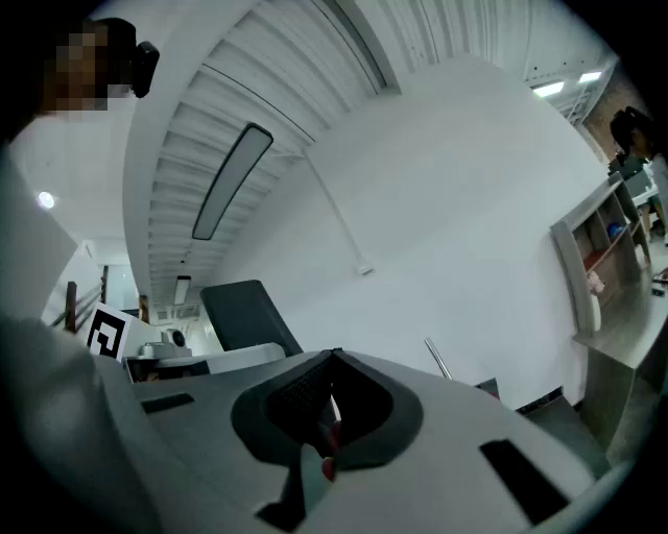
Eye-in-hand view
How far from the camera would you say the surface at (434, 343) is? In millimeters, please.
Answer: 762
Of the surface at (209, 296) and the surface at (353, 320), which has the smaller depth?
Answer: surface at (209, 296)
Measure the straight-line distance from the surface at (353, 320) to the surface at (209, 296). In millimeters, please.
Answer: 1008
